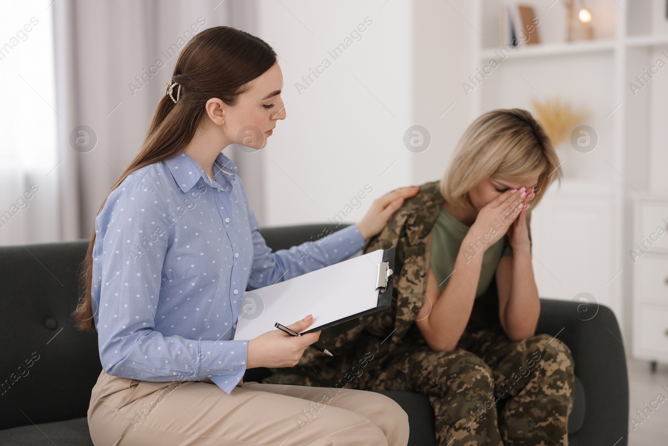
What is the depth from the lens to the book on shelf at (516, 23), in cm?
328.1
